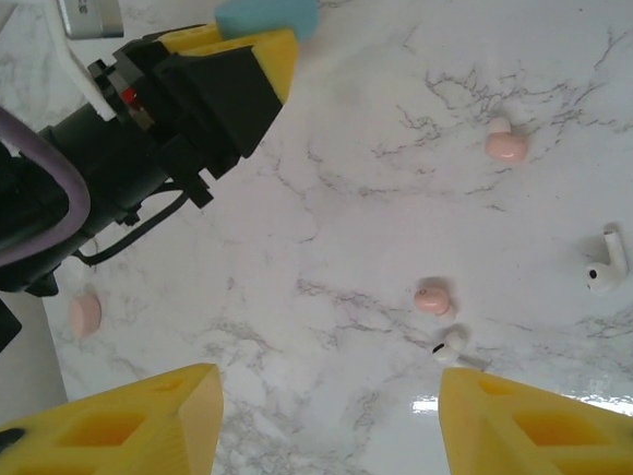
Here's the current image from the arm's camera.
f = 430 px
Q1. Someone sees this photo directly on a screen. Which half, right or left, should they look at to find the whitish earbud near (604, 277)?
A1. right

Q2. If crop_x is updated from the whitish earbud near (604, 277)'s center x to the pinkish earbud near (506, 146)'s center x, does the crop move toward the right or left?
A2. left

